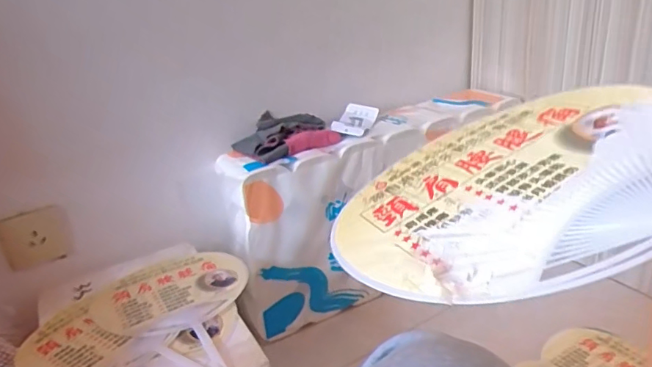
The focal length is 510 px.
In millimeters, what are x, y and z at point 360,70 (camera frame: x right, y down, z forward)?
(78, -252, 1148)

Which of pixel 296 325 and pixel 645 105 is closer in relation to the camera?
pixel 645 105

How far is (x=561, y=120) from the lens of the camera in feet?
1.146

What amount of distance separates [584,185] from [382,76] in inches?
36.48

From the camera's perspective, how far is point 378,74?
3.819 feet

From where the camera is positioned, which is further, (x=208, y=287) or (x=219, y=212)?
(x=219, y=212)

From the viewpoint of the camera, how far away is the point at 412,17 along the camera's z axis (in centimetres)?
113.2

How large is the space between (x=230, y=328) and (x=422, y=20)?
2.618ft

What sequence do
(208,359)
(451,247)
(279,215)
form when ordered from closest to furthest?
(451,247) → (208,359) → (279,215)

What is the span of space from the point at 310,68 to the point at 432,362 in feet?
2.811

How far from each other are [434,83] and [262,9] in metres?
0.447

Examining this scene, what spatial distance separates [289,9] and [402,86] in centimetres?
32.4

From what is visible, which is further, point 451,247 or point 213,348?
point 213,348

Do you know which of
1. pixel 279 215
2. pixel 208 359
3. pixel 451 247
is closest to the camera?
pixel 451 247

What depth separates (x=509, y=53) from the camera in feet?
3.540

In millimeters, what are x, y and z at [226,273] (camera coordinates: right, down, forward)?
(-151, 136, 780)

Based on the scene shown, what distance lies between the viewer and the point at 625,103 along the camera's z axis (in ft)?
1.096

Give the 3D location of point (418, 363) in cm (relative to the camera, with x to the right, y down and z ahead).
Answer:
(5.7, 11.0, 31.3)

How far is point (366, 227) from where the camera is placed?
1.060 feet

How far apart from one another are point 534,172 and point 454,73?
93.8 centimetres

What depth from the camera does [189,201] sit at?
0.891 meters

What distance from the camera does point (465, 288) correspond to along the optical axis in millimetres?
246

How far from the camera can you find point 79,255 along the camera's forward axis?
77.9cm
